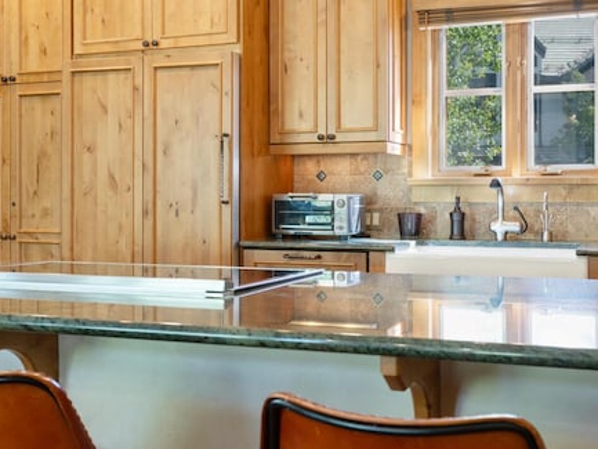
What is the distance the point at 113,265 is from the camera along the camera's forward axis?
229 centimetres

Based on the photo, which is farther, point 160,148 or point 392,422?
point 160,148

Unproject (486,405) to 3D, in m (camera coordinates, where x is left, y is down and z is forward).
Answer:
(-0.35, 0.34, 1.44)

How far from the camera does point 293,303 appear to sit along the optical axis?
1565 mm

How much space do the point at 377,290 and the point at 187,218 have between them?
8.10 feet

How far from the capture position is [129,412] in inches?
69.1

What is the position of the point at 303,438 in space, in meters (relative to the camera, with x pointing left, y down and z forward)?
(-0.01, 0.28, 1.01)

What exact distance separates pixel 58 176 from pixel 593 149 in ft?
9.68

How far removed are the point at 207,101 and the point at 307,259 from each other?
0.97 m

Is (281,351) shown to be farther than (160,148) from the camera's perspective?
No

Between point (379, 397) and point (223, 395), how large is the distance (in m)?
0.34

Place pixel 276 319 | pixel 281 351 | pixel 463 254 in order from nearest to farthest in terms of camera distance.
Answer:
pixel 276 319
pixel 281 351
pixel 463 254

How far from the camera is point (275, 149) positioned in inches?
170

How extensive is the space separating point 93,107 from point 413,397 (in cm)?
336

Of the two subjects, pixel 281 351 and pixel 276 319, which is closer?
pixel 276 319

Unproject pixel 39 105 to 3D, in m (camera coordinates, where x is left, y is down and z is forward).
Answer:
(1.48, -0.68, 4.49)

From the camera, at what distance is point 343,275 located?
6.99ft

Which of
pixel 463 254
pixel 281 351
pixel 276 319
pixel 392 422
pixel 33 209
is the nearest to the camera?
pixel 392 422

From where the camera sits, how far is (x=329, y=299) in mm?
1631

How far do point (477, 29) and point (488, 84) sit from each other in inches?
12.4

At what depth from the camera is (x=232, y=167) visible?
13.2 ft

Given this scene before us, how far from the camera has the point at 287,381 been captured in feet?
5.21

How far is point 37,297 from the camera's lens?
1.68 m
